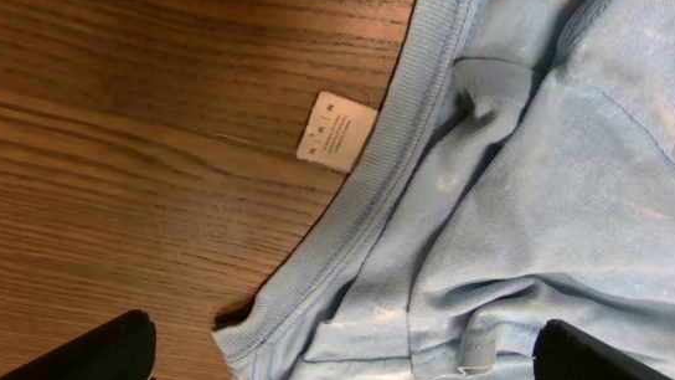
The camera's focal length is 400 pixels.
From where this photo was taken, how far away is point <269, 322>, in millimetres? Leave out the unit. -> 185
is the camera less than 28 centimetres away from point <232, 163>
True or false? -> true
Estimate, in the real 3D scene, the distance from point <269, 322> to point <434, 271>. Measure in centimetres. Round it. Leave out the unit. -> 8
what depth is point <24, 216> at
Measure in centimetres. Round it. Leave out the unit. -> 16
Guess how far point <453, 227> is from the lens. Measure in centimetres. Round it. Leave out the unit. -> 17
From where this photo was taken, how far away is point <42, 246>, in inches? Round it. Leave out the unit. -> 7
